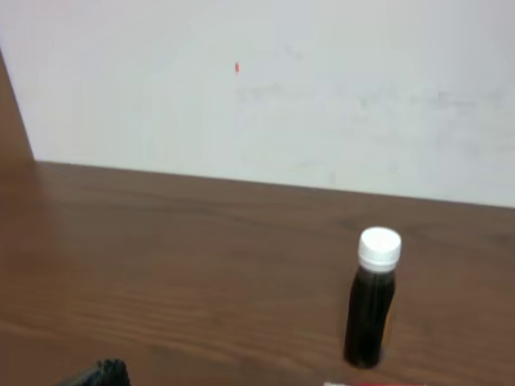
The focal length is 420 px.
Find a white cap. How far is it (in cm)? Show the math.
Position in the image: (380, 244)
Edge pixels: (359, 249), (400, 249)
Size in the image = 400 − 359 = 41 px
Physical size ≈ 2.9 cm
Depth = focal length × physical size ÷ size in the image = 420 × 2.9 ÷ 41 = 29.7 cm
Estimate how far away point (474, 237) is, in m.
0.53
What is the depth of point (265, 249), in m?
0.48
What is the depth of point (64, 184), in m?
0.61
